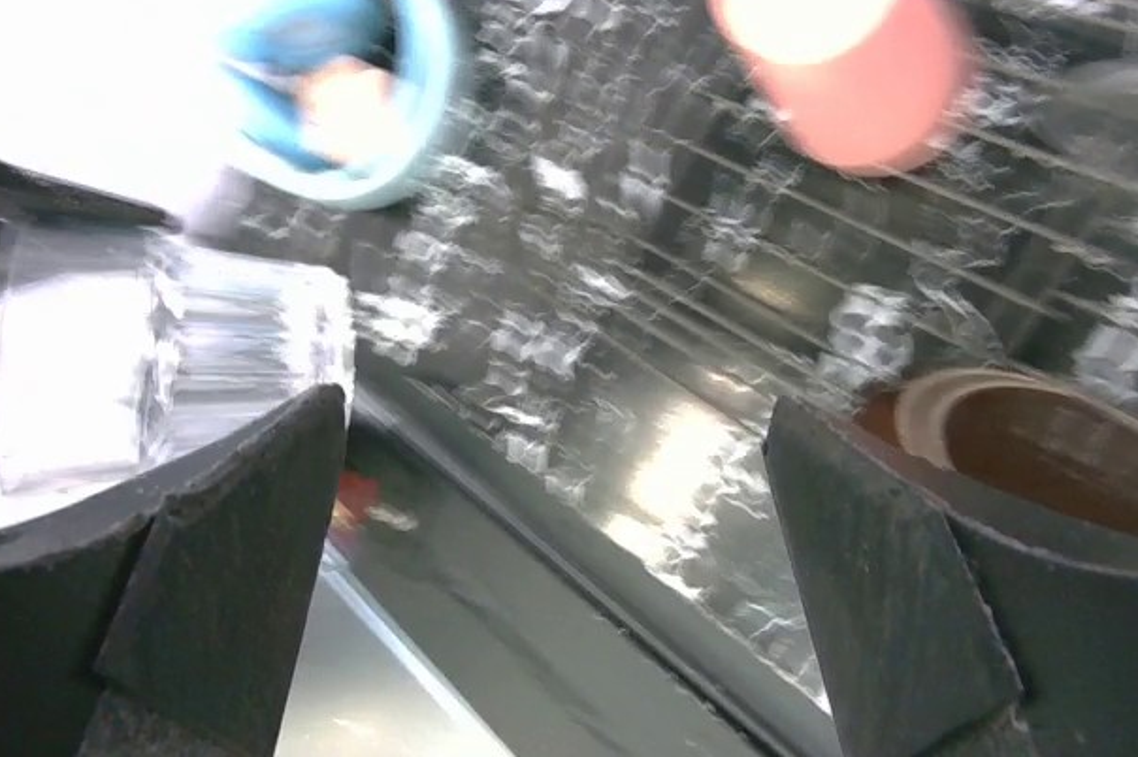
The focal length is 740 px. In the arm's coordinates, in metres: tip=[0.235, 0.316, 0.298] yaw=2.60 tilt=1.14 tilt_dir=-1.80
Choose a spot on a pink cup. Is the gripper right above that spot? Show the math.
Pink cup: at (854, 46)
Spot straight below the gripper: (865, 427)
Error right in the image ~ 0.040 m
Error up in the image ~ 0.126 m
Image right, in the arm's axes = (cos(yaw), sin(yaw)) = (cos(2.60), sin(2.60)) = (-0.857, 0.516)
Image up, in the arm's axes = (-sin(yaw), cos(yaw)) = (-0.516, -0.857)
Move = error right * image right + error up * image up = 0.040 * (-0.857, 0.516) + 0.126 * (-0.516, -0.857) = (-0.099, -0.087) m
Target = tip + move = (0.235, 0.316) + (-0.099, -0.087) = (0.136, 0.229) m
Distance to move = sqrt((-0.099)**2 + (-0.087)**2) = 0.132 m
Lined up (within 0.02 m)? 0.132 >= 0.02, so no
